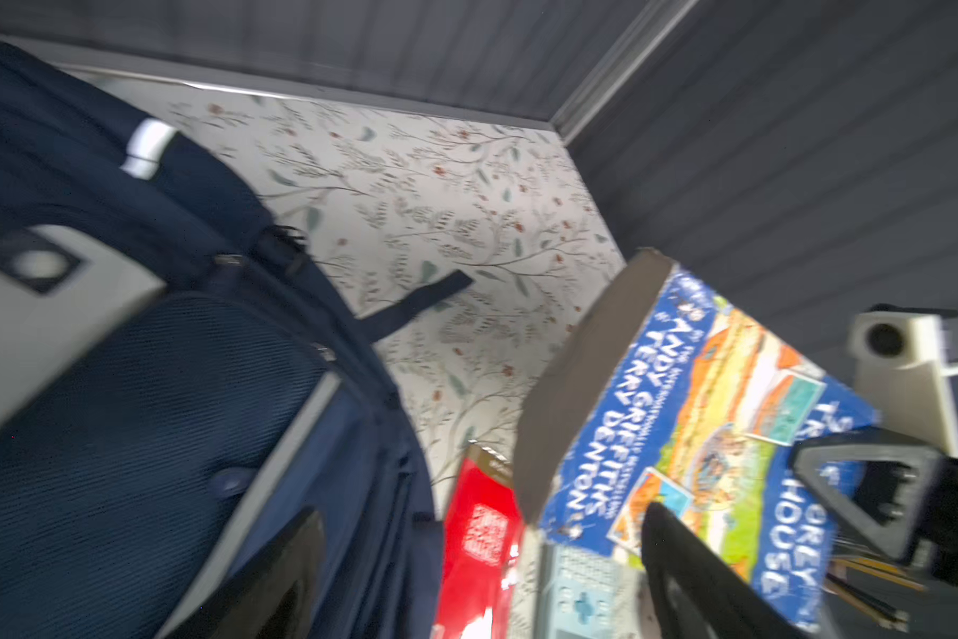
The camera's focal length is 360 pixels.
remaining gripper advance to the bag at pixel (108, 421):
8.2 cm
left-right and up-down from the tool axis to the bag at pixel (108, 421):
18.8 cm to the left, 3.7 cm down
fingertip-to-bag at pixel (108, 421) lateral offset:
18.8 cm to the left
